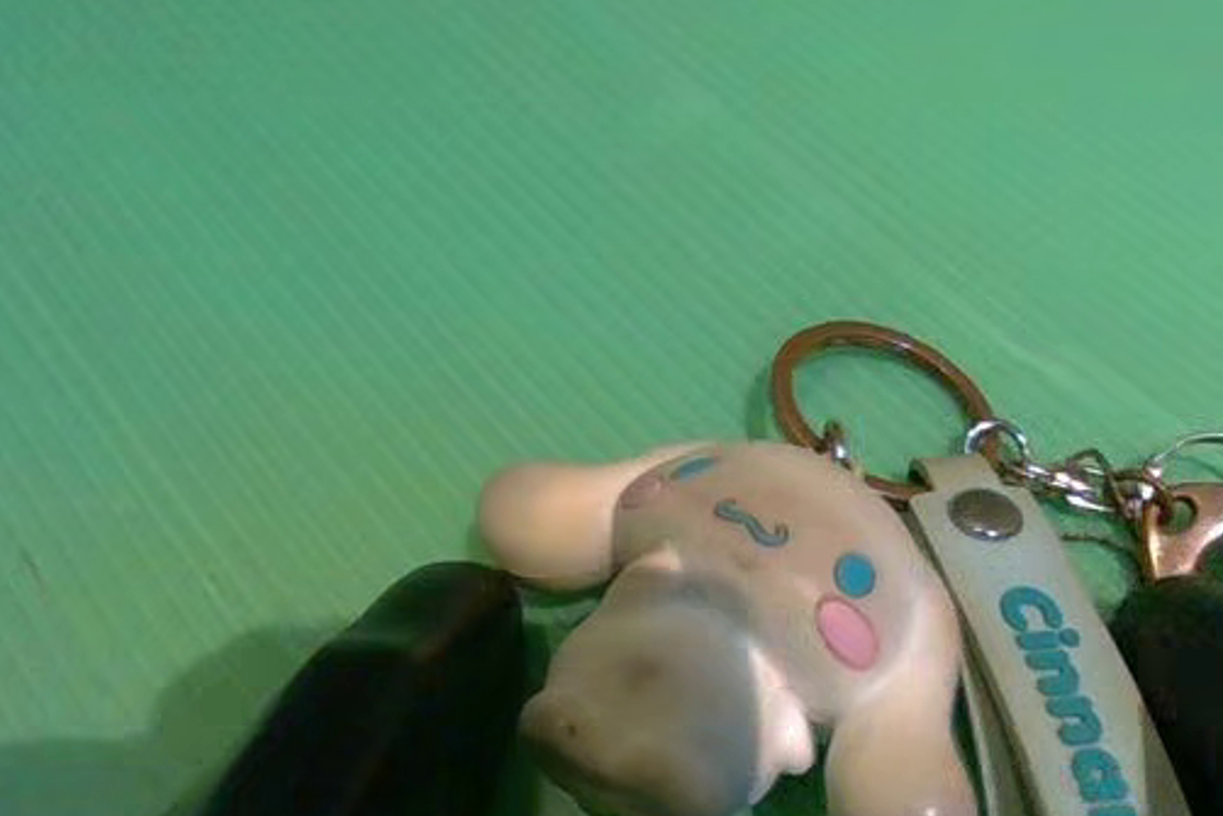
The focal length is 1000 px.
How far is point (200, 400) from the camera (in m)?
0.113
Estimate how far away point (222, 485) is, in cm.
10.8
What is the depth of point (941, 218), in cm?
13.3
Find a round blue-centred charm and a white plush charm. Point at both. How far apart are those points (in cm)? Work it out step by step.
Round blue-centred charm: pixel (853, 568), depth ≈ 9.0 cm
White plush charm: pixel (773, 615), depth ≈ 8.7 cm
Gap in the image plane ≈ 0.8 cm
Depth gap = 9.0 − 8.7 = 0.3 cm
Distance = √(gap in the image plane² + depth gap²) = √(0.8² + 0.3²) = 0.9 cm
